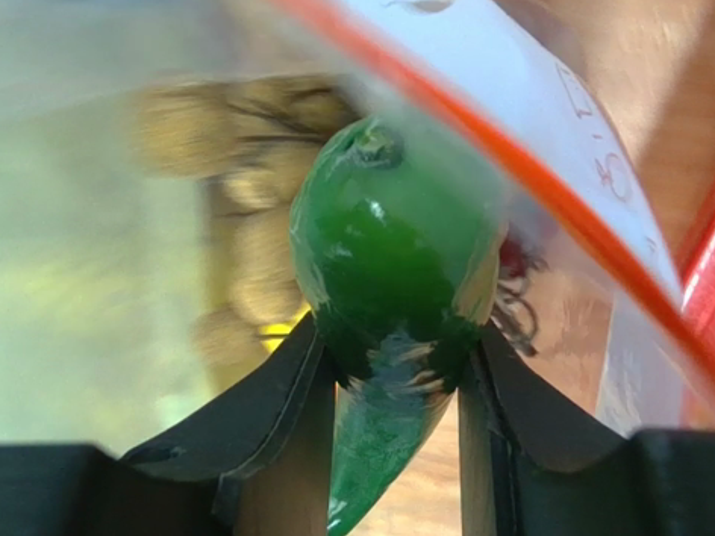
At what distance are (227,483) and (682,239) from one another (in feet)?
0.824

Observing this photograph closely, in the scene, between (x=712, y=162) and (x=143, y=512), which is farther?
(x=712, y=162)

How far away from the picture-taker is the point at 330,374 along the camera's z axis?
0.123 m

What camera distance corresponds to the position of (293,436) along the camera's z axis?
0.083m

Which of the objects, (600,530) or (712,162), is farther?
(712,162)

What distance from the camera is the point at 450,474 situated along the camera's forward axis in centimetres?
32.7

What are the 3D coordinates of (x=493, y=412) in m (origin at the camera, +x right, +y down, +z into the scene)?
(0.019, 0.020, 0.089)

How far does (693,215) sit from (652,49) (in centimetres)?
6.9

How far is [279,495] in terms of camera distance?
7.2 cm

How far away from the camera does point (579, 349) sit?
28.0cm

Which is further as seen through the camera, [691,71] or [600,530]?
[691,71]

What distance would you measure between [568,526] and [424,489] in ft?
0.984

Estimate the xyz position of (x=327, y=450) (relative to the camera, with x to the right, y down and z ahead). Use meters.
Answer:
(-0.005, 0.031, 0.114)

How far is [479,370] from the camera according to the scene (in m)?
0.107

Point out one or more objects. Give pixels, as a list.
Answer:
- long green vegetable [393,246]

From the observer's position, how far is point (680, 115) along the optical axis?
245 millimetres

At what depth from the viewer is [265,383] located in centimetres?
10.3

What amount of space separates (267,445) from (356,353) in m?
0.040
